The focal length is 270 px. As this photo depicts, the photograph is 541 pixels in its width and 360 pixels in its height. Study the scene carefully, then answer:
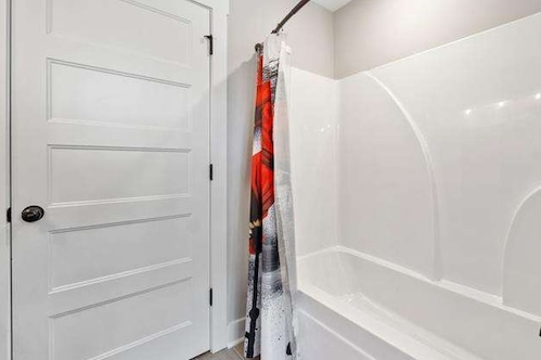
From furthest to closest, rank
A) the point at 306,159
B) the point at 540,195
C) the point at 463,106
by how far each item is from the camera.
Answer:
the point at 306,159 > the point at 463,106 > the point at 540,195

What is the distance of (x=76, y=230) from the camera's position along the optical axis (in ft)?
4.44

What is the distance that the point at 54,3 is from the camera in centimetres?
127

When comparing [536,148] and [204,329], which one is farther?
[204,329]

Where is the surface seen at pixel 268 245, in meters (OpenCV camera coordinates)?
(-0.01, 0.36, 1.53)

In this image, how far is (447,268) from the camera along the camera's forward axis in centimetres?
156

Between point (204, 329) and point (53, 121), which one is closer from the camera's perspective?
point (53, 121)

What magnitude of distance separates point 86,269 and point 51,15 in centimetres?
117

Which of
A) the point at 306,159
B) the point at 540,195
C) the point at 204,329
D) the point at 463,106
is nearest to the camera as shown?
the point at 540,195

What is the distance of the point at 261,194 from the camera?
159 cm

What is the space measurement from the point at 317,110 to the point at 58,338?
202cm

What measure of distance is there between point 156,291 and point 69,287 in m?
0.39

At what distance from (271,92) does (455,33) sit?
115 cm

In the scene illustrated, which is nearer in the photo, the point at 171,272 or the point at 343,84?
the point at 171,272

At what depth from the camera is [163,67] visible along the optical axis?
1539 mm

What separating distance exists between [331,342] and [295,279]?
0.34m

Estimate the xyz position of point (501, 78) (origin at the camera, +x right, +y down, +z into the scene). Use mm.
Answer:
(1195, -524, 1315)

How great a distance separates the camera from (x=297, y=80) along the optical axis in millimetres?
2023

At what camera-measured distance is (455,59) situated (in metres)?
1.49

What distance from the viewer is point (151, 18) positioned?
1.50 metres

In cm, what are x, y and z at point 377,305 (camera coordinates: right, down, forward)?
(76, 87, 187)

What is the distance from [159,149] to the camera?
1548mm

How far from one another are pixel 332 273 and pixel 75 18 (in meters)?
2.14
